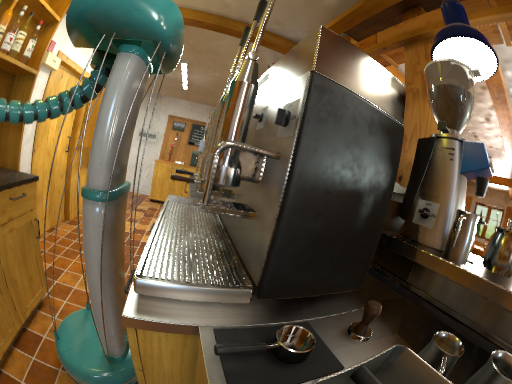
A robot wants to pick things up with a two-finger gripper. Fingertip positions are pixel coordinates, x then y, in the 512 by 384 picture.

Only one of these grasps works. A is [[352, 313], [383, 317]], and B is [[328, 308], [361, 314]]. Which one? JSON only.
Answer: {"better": "A", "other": "finger_hits_object"}

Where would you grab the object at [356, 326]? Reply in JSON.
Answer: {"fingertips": [[357, 310], [380, 321]]}

